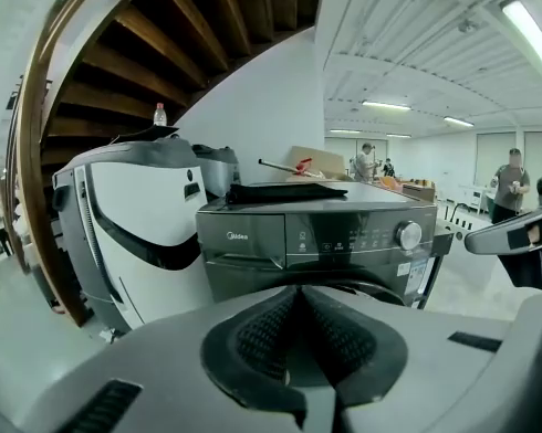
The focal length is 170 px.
Operator: The spot at pixel (423,74) — depth in mm?
Robot: 1648mm
Operator: does the spot at pixel (155,134) sit closer to the lens than the control panel near (319,241) does
Answer yes or no.
Robot: No
Operator: Which of the two, the spot at pixel (223,145) or the spot at pixel (320,210), is further from the camera?
Robot: The spot at pixel (223,145)
Operator: what depth is the spot at pixel (324,192) at
Answer in mm.
Robot: 495mm
